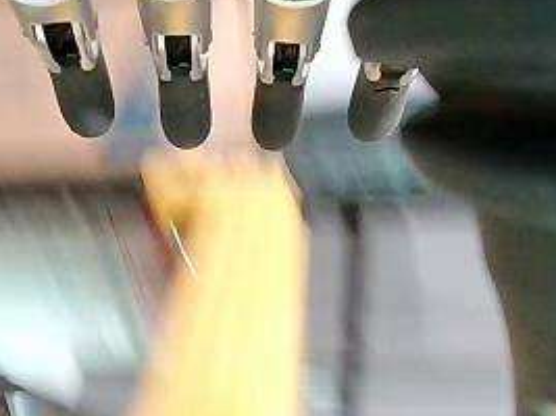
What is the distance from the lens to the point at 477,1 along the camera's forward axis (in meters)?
0.06

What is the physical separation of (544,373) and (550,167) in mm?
23

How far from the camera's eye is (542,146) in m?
0.06

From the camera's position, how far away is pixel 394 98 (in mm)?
146

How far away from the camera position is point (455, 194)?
68 millimetres

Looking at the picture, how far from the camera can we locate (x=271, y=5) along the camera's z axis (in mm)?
134

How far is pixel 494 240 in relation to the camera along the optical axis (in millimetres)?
67

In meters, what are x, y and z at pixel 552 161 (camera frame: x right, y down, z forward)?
(0.024, -0.004, 0.057)

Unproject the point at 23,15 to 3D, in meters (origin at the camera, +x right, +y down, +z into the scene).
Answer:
(-0.051, -0.039, 0.125)

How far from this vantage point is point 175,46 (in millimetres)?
158

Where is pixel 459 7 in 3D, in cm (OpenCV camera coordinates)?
(1.6, -1.8, 5.9)

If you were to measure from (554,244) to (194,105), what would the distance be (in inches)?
5.25

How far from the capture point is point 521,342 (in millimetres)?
68

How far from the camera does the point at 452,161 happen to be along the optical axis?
67mm
